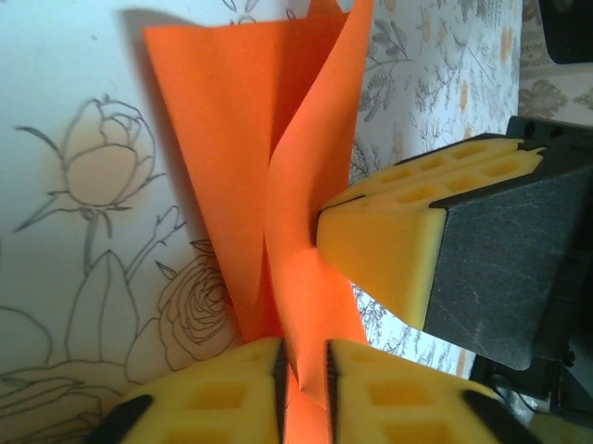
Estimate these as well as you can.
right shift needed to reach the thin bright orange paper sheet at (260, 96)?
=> no
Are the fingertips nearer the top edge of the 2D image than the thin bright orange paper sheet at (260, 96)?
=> no
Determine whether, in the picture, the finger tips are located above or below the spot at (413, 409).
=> above
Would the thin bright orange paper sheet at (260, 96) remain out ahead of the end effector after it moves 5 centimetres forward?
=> no
